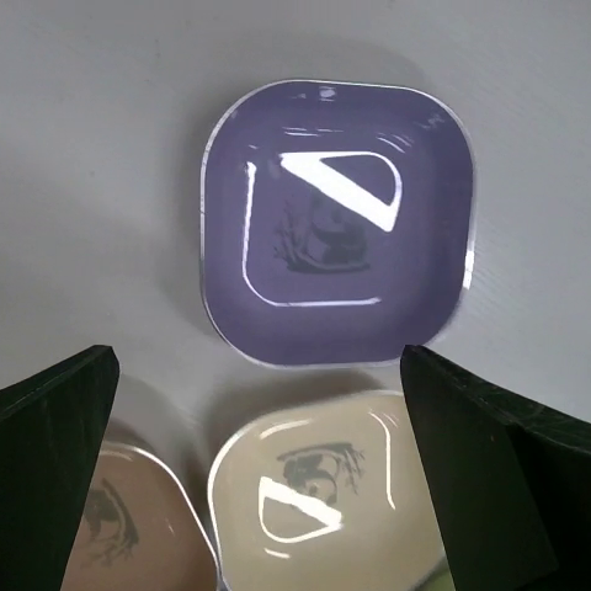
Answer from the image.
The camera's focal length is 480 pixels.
Query: how wide would u say the lavender rounded-square plate at pixel (339, 185) is
Answer in millimetres. Tell me briefly.
Result: Somewhere near 141 millimeters.
Query: Hey, which is nearer the camera, the cream rounded-square plate at pixel (319, 499) or the lavender rounded-square plate at pixel (339, 185)? Tell me briefly.
Result: Looks like the lavender rounded-square plate.
